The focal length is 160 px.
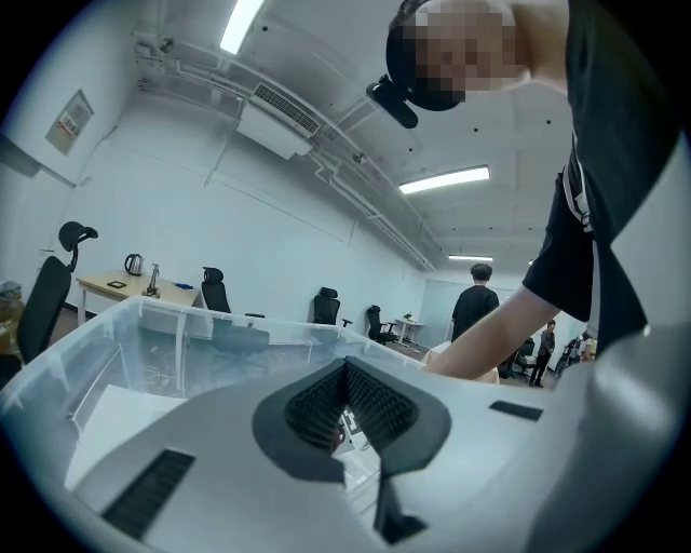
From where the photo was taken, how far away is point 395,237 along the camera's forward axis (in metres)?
3.96

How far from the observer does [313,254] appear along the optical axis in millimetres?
2895

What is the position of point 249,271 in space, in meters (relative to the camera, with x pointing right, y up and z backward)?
(-1.417, 0.067, -2.208)

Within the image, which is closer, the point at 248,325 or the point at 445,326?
the point at 248,325

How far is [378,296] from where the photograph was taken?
4211 mm

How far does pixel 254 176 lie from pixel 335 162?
1.27 meters

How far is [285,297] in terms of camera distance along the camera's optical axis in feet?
8.56

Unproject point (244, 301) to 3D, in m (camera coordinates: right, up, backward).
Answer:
(-1.507, -0.384, -2.186)

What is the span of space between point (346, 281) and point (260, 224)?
6.509 feet

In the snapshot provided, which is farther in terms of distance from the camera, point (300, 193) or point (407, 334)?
point (407, 334)

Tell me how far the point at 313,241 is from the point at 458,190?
3.26 m

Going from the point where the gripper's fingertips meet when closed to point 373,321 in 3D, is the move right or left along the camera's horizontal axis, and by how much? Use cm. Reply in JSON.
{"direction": "right", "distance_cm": 65.8}

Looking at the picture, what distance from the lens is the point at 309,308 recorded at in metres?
2.92

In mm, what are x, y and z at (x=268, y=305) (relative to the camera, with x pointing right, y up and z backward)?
(-1230, -461, -2425)

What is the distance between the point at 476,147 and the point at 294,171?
3068 millimetres

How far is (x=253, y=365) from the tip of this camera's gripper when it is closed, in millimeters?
476

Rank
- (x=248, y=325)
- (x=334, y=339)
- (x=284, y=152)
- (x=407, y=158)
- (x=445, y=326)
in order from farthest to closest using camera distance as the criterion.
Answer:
(x=445, y=326), (x=407, y=158), (x=284, y=152), (x=334, y=339), (x=248, y=325)

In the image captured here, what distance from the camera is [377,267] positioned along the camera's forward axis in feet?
13.45

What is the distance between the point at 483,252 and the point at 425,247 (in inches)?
82.76

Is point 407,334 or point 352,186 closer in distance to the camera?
point 352,186

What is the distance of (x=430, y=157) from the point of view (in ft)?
7.60

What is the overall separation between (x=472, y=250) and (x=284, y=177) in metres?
6.04

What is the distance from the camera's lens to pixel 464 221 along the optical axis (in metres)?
3.85

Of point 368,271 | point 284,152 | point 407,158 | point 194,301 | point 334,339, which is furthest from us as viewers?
point 368,271

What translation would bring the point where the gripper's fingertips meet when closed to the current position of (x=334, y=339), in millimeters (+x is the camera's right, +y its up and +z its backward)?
(-52, -189, -484)

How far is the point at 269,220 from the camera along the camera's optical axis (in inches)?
91.47

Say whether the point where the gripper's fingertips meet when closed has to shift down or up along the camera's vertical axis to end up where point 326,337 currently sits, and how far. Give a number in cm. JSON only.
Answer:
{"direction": "down", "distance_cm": 17.4}
